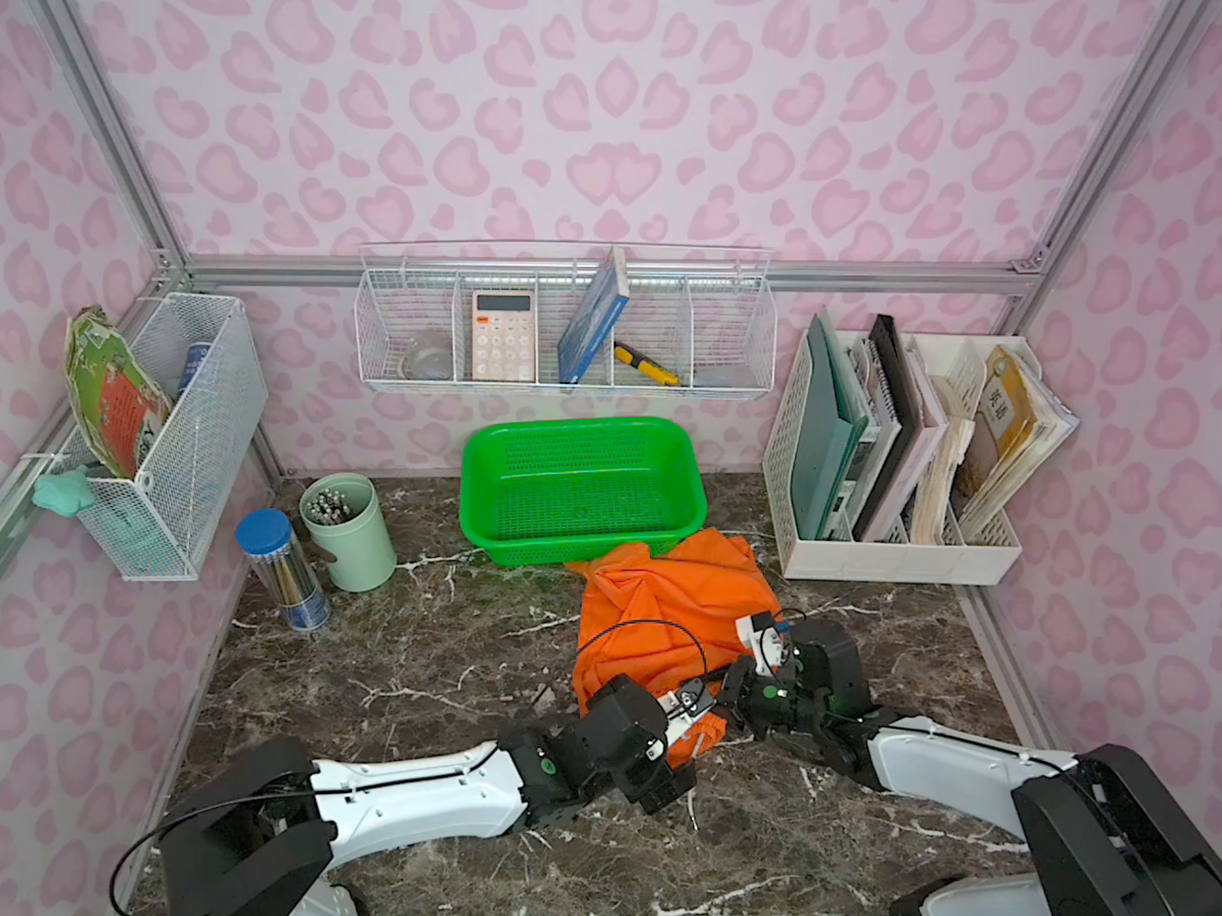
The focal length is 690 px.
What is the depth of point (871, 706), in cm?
72.0
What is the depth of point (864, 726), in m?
0.679
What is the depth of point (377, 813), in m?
0.474
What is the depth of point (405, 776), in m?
0.509
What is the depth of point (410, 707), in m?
0.953
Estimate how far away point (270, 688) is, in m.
0.975
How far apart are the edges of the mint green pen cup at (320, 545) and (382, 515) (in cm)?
10.3
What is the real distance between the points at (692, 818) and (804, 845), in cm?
13.5
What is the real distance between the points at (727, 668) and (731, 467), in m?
0.521
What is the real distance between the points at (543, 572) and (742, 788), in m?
0.429
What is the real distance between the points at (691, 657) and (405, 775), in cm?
50.5
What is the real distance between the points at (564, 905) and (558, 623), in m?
0.378
